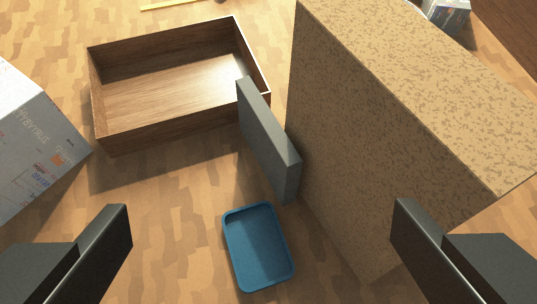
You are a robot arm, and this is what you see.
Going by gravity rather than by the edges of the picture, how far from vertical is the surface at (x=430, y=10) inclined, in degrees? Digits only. 0
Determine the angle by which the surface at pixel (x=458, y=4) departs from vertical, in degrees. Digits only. 89
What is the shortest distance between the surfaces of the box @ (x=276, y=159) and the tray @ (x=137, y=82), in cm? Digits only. 1.2
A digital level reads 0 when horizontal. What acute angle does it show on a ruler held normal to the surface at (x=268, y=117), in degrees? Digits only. 90
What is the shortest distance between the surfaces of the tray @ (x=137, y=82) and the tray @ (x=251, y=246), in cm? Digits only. 13.2
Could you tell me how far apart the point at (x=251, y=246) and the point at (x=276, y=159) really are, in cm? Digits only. 11.1
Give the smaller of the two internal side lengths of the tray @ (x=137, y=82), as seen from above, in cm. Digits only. 17.4
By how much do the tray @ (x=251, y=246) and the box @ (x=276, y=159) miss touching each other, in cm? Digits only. 1.2
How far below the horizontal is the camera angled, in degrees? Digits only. 59
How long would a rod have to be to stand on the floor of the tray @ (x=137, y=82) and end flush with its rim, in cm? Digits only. 4.7
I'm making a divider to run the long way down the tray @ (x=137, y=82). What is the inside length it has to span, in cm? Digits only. 23.0
